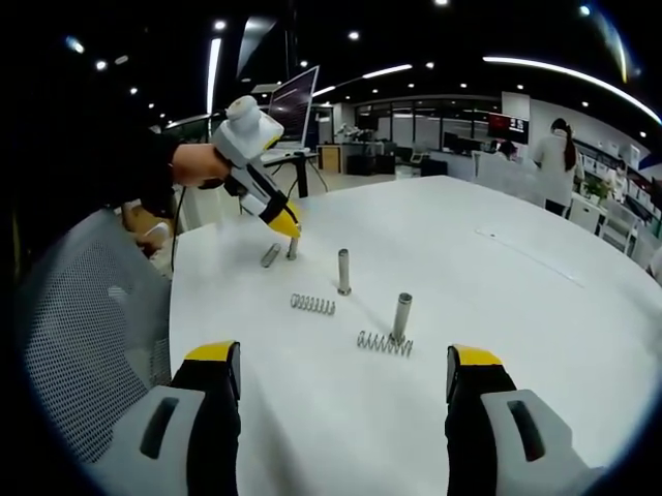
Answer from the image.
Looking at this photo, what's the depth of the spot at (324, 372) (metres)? 0.174
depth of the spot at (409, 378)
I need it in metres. 0.162
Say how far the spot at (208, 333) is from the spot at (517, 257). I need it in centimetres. 51.3
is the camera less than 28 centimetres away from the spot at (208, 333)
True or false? True.
